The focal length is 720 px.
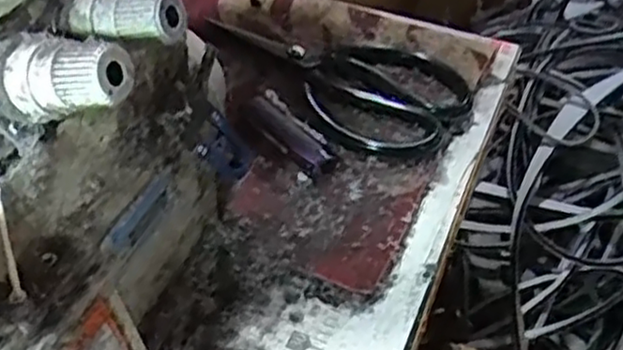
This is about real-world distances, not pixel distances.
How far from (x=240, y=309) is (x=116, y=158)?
12.9 cm

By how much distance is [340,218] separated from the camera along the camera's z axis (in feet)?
1.40

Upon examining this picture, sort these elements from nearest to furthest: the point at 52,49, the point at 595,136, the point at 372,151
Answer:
1. the point at 52,49
2. the point at 372,151
3. the point at 595,136

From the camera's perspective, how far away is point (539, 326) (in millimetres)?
702

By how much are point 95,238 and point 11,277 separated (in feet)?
0.19

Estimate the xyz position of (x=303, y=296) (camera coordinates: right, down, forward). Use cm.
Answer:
(-0.4, 6.5, 39.0)

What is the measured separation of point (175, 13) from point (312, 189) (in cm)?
22.2

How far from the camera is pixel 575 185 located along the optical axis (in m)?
0.71

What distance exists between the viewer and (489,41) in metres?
0.56

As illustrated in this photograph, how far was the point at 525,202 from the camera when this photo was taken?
70.7 centimetres

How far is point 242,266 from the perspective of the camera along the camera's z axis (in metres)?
0.40

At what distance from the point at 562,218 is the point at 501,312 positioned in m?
0.11

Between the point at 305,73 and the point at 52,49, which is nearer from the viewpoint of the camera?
the point at 52,49

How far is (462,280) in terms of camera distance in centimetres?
72.6

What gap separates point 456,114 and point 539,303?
29.8 centimetres

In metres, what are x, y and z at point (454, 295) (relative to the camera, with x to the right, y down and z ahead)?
(0.145, 0.121, 0.731)

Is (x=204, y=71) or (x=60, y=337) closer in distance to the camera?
(x=60, y=337)

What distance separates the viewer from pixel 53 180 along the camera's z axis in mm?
254

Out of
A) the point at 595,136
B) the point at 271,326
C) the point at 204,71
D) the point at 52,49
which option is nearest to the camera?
the point at 52,49

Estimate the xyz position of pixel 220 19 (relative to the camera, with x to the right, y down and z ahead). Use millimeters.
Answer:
(-71, -122, 567)

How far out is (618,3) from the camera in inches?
32.73

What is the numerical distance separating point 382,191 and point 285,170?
61 millimetres

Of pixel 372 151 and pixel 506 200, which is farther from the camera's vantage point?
pixel 506 200
